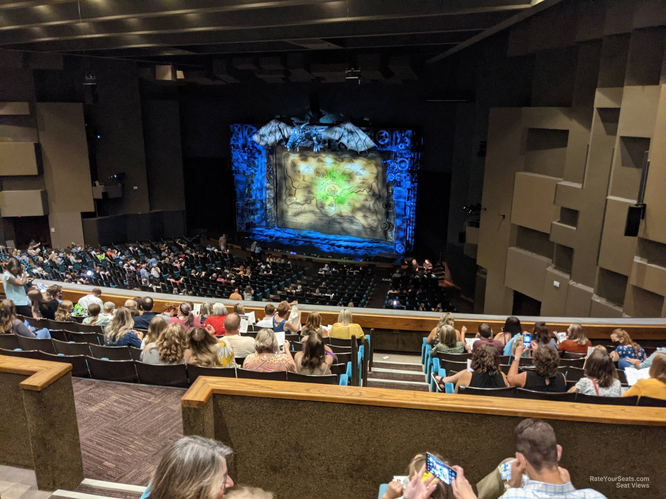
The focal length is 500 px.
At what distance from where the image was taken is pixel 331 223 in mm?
20406

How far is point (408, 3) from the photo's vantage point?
8547 millimetres

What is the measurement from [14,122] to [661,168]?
1934 cm

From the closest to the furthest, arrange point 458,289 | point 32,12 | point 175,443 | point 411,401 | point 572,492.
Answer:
point 175,443
point 572,492
point 411,401
point 32,12
point 458,289

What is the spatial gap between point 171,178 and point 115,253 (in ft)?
22.8

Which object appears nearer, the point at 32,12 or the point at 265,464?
the point at 265,464

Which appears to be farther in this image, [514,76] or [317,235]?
[317,235]

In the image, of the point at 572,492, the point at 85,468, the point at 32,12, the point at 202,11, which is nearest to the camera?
the point at 572,492

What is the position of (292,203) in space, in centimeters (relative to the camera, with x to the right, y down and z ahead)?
(-170, -193, 2092)

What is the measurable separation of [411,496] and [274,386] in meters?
1.04

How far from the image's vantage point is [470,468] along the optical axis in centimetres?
267

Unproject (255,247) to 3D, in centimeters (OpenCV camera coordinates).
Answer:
(-306, -7, 1970)

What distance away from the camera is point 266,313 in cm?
618

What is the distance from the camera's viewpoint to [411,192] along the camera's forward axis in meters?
18.2

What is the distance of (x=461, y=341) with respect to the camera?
5.27m

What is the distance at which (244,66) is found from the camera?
632 inches

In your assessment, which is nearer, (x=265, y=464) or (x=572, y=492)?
(x=572, y=492)

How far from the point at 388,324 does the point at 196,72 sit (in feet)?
47.5

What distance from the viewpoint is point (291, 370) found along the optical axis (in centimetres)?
390

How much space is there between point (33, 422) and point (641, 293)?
8.09 meters

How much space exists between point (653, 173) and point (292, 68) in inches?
439

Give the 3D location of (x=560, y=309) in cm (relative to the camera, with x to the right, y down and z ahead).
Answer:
(445, 117, 980)

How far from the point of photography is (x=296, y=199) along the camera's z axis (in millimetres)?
20797
